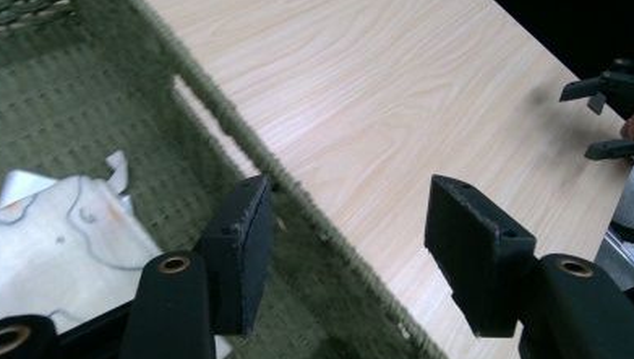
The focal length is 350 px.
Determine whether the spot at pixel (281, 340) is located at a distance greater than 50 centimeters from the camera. no
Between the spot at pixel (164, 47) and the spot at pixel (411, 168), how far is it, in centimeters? Roughly 24.0 centimeters.
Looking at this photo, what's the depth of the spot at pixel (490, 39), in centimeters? Approximately 47.6 centimeters.
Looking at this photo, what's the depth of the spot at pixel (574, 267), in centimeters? 6.6 centimeters from the camera.
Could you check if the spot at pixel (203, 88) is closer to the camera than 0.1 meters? no
